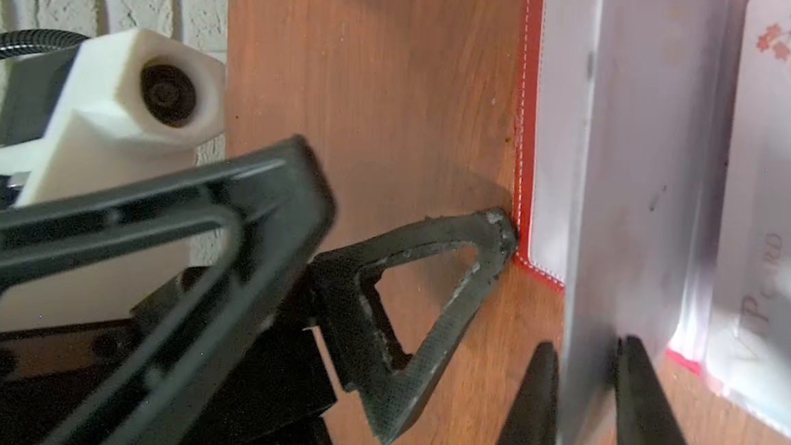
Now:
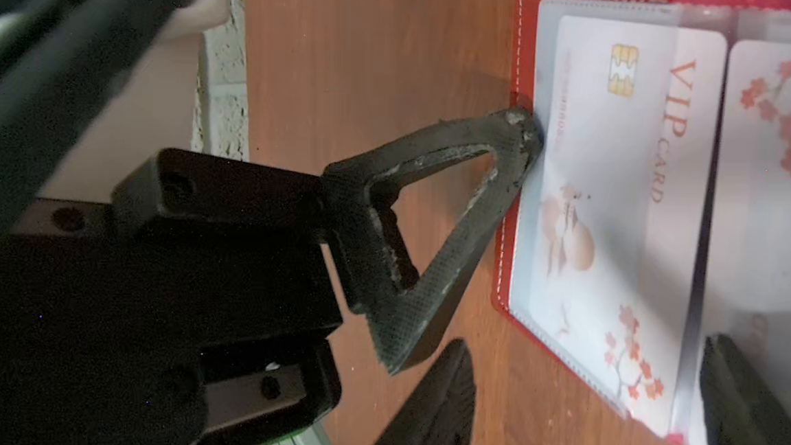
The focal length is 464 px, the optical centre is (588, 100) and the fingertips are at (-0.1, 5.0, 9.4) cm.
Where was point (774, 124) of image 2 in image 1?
[788, 62]
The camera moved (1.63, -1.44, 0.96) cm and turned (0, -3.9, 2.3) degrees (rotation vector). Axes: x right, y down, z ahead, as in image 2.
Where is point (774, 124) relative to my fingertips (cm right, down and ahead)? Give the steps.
Match in image 1: (788, 62)
Lens distortion: small
With the camera's turn undone = (788, 62) rotated by (0, 3.9, -2.3) degrees = (825, 52)
Shift in y = 52 − 124 = -72 px
Pixels from centre = 52 − 100 = -48 px
Depth = (focal length × move down − pixels from centre × move ahead) ÷ shift = (464 × (-1.44) − (-48) × 0.96) ÷ (-72) = (-668.16 − (-46.08)) ÷ (-72) = -622.08 ÷ (-72) = 8.6 cm
Right of the camera = (x − centre x) × depth ÷ focal length = (774 − 588) × 8.6 ÷ 464 = 3.4 cm
Down from the camera = (y − centre y) × depth ÷ focal length = (124 − 100) × 8.6 ÷ 464 = 0.4 cm
Offset = (right, down, depth) − fingertips = (3.4, 0.4, 8.6) − (-0.1, 5.0, 9.4) = (3.5, -4.6, -0.8) cm
Is that point where the fingertips would close? no
